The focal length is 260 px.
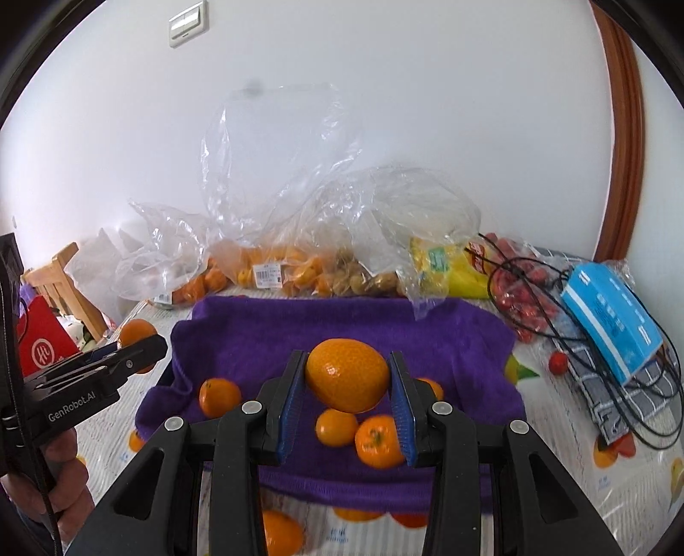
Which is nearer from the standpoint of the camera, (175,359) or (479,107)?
(175,359)

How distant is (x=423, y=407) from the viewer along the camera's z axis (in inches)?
3.03

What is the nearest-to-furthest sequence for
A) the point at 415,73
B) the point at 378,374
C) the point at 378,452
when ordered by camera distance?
the point at 378,374
the point at 378,452
the point at 415,73

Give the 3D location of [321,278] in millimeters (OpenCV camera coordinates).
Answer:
(-36, -18, 364)

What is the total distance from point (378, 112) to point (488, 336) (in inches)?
13.41

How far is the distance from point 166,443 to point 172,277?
300 millimetres

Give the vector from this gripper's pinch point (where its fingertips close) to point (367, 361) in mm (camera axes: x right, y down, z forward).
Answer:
(7, -8, -27)

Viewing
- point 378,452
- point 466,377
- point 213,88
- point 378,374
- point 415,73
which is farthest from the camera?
point 213,88

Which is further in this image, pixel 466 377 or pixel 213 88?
pixel 213 88

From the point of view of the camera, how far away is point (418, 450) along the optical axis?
0.202 feet

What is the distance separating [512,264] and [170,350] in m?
0.49

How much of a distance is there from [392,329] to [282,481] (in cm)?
20.0

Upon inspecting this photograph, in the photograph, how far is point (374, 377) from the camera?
10.0 centimetres

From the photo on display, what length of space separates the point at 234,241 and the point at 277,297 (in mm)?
188

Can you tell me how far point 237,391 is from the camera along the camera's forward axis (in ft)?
0.73

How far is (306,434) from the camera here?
0.676 feet

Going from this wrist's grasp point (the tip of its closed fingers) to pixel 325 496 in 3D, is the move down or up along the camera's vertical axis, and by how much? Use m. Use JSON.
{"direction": "down", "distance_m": 0.108}

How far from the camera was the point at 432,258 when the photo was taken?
32.7cm

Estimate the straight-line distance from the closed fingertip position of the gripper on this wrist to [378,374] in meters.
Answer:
0.03

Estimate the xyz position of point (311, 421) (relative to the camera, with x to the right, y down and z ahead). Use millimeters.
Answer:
(-33, 118, 217)

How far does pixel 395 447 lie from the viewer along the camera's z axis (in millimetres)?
158

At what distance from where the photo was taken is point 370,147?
0.36 meters

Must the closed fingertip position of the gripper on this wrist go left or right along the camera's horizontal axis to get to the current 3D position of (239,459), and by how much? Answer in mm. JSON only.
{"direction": "left", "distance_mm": 28}

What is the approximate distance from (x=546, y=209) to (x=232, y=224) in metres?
0.50

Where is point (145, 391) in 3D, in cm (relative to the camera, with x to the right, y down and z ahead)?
(-25.8, 12.8, 24.5)

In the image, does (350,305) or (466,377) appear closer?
(466,377)

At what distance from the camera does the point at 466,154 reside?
13.49 inches
